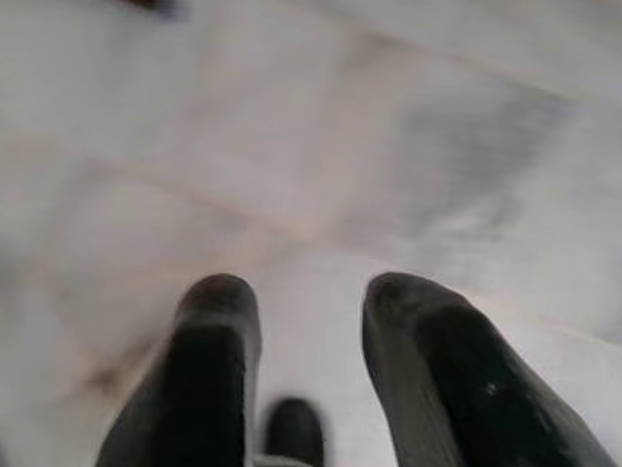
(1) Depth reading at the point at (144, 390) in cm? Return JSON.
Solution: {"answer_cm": 6.8}
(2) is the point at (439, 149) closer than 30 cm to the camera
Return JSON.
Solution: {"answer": false}
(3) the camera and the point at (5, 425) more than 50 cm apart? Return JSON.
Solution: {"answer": true}
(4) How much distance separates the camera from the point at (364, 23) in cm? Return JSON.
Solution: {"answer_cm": 78.7}
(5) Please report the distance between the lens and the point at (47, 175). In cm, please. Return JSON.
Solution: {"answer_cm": 72.7}
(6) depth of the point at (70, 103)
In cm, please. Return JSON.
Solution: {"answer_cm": 75.0}
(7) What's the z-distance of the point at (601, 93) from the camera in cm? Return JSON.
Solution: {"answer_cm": 79.0}
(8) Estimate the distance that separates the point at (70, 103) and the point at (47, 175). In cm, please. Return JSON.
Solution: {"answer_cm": 9.6}
